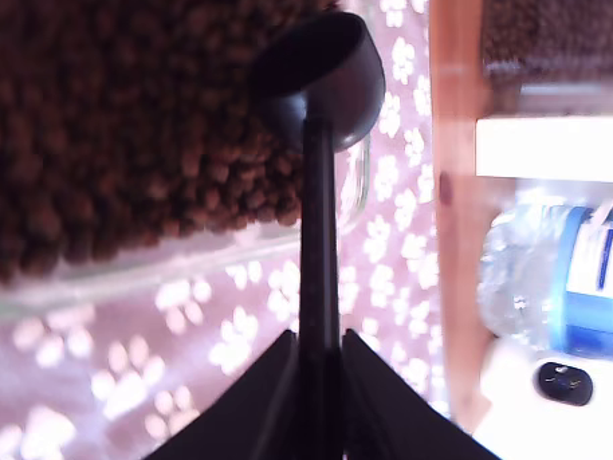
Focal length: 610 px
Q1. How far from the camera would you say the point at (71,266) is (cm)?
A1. 16 centimetres.

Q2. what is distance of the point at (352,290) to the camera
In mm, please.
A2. 398 millimetres.

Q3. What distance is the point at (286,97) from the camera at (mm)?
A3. 184 millimetres.

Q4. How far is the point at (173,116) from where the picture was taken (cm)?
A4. 20 centimetres.

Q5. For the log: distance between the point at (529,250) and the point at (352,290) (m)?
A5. 0.28 metres.

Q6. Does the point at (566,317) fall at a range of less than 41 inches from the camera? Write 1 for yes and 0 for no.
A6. 1

